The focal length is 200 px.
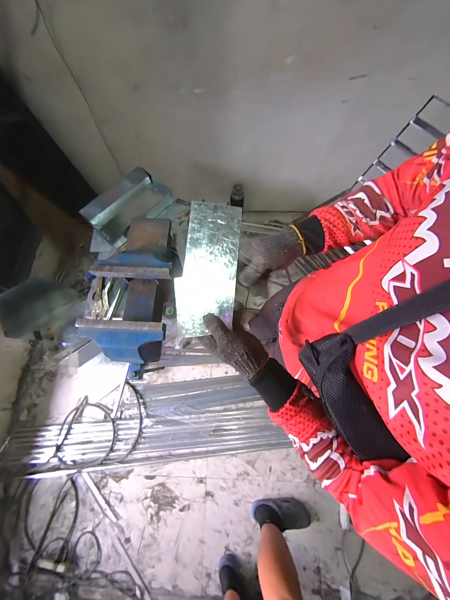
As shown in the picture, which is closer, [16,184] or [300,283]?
[300,283]

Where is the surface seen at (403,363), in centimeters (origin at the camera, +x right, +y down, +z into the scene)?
(17.1, 6.0, 19.4)

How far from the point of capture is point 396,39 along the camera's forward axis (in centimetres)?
74.8

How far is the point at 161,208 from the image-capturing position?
0.981 metres

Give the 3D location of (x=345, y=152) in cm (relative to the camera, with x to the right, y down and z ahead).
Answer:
(70.4, -86.0, 117.8)

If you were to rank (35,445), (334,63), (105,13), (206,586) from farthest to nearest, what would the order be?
(35,445) > (206,586) > (334,63) > (105,13)

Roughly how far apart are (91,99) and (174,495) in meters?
2.035

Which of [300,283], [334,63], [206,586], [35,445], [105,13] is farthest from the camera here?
[35,445]

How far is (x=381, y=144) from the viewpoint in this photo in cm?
111.2

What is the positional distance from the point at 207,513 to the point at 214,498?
82mm

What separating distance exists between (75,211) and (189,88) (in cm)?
102.0

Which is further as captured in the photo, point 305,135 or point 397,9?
point 305,135

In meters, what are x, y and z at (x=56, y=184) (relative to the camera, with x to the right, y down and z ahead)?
(-1.007, -0.694, 1.213)

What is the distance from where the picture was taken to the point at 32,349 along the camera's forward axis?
131.1cm

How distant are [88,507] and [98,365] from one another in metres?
0.740

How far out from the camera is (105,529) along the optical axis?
1.073 metres

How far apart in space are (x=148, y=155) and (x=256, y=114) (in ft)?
2.142

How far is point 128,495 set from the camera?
43.74 inches

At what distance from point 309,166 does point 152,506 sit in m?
2.186

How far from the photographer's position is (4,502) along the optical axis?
1.092m

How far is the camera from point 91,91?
0.908m

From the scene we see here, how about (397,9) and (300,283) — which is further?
(397,9)

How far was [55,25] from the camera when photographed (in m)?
0.710
